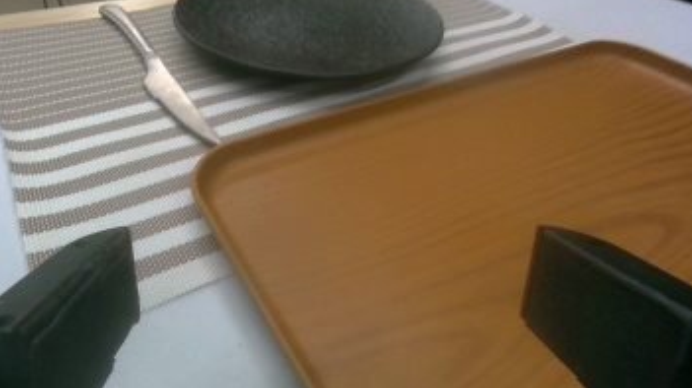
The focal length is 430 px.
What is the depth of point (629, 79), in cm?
32.7
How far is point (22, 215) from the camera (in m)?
0.201
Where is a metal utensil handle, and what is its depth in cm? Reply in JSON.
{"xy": [111, 10], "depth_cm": 35.6}
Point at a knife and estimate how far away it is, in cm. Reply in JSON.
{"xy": [164, 89], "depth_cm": 28.3}
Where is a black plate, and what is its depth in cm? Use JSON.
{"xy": [306, 28], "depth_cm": 34.2}
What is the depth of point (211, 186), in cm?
21.5
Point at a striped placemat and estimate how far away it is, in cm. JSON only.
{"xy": [103, 156], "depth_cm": 23.4}
